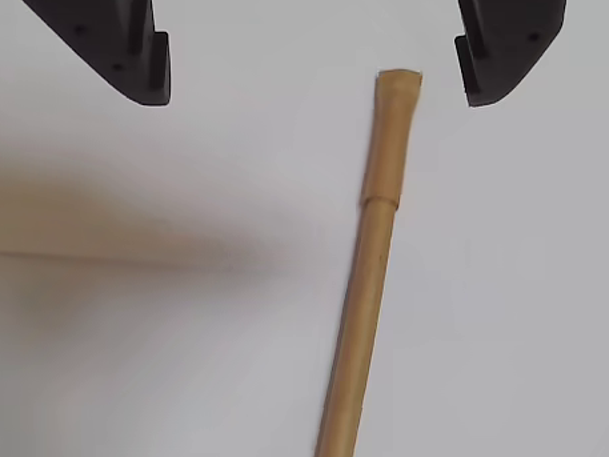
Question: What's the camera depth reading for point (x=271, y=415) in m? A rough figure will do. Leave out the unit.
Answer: 0.19

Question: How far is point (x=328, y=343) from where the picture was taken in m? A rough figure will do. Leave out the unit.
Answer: 0.20

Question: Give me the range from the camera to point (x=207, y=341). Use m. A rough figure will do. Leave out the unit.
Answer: 0.19

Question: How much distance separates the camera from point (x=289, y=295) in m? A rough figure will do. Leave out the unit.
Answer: 0.20

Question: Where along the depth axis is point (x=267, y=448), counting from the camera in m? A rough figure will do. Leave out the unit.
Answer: 0.19

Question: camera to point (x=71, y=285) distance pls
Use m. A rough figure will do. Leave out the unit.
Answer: 0.17

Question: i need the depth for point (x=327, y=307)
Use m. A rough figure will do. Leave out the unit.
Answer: 0.21

